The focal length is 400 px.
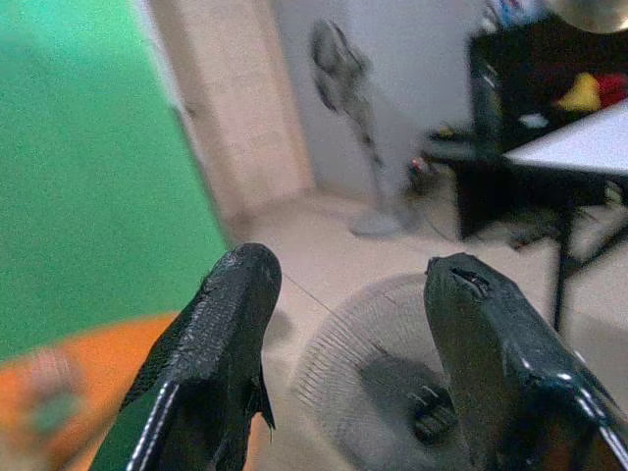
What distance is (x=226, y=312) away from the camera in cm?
6.7

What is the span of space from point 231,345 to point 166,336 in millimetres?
11

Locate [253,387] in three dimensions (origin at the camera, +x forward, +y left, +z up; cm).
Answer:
(7.3, 1.2, -2.8)

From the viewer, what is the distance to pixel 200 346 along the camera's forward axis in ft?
0.200

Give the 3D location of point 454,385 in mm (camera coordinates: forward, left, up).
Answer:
(83, -29, -31)

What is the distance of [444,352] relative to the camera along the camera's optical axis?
0.290ft

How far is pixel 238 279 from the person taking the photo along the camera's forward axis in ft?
0.246

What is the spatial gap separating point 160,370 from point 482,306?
0.055 m

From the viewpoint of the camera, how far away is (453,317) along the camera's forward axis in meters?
0.081

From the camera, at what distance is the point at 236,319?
0.222 feet

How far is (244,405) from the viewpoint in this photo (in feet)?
0.225

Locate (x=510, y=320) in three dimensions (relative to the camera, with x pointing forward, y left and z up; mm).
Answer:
(66, -32, -14)

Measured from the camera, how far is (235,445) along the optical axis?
6.8 cm

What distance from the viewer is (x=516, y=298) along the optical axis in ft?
0.233

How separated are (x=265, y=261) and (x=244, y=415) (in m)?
0.031

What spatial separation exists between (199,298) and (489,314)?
0.169 ft
